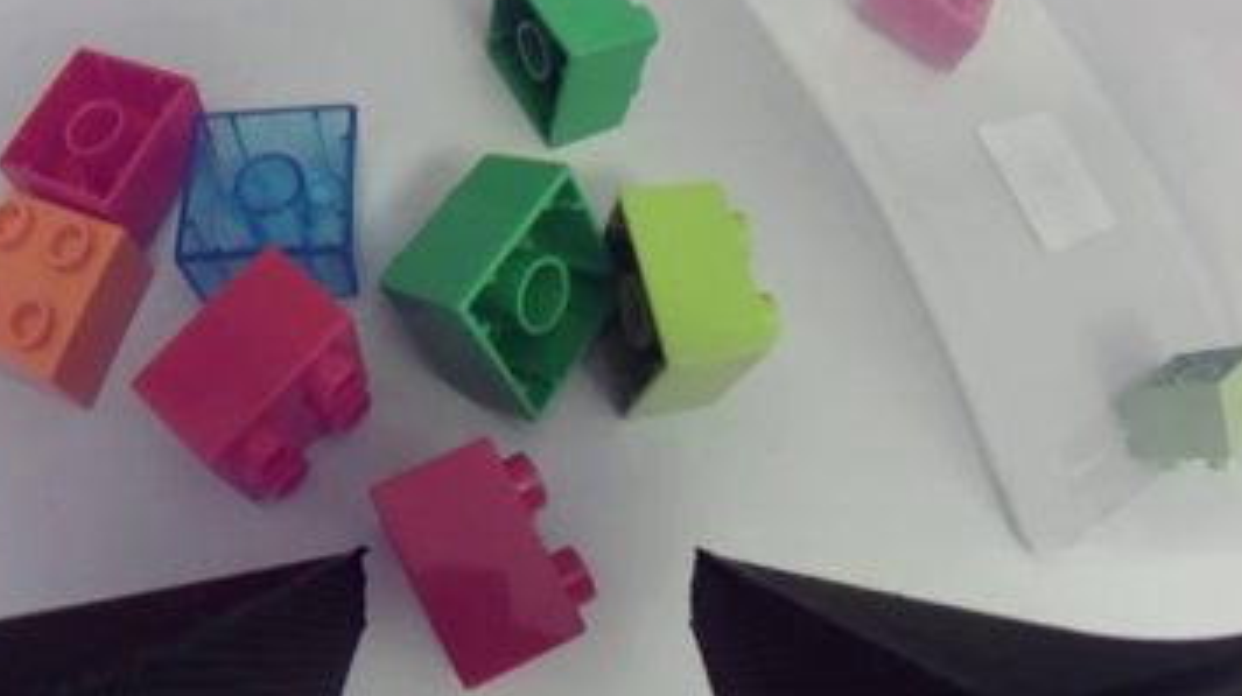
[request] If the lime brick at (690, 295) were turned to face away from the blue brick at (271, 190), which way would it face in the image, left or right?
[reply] right
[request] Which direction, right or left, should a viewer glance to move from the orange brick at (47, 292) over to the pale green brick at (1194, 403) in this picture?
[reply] right
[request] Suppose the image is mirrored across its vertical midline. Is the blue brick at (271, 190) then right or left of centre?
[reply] right
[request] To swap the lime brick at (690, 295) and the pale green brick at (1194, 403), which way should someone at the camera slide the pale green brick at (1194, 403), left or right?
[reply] left
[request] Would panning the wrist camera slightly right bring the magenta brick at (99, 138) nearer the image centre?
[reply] no
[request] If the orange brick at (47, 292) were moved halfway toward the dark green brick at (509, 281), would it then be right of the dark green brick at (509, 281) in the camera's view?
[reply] no
